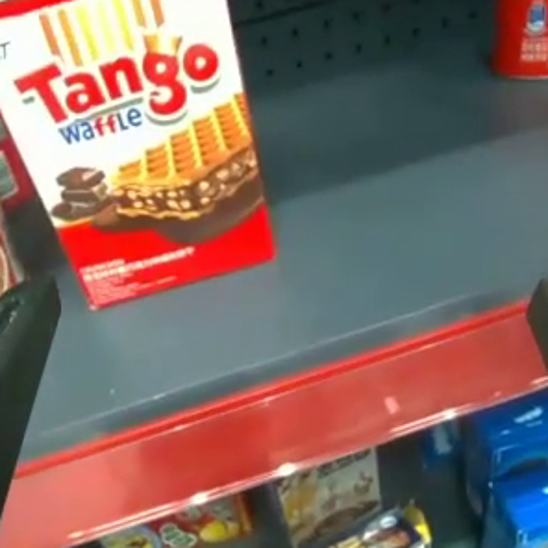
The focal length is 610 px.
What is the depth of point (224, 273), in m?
0.31
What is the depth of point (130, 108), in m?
0.25
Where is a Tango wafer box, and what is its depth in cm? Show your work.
Location: (108, 63)
Edge pixels: (23, 157), (247, 109)
Span in the image = sqrt((247 - 23)^2 + (157 - 109)^2) = 229 px
Physical span ≈ 9.7 cm
Distance from the camera = focal length * physical span / span in the image = 610 * 9.7 / 229 = 25.8 cm
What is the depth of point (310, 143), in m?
0.40
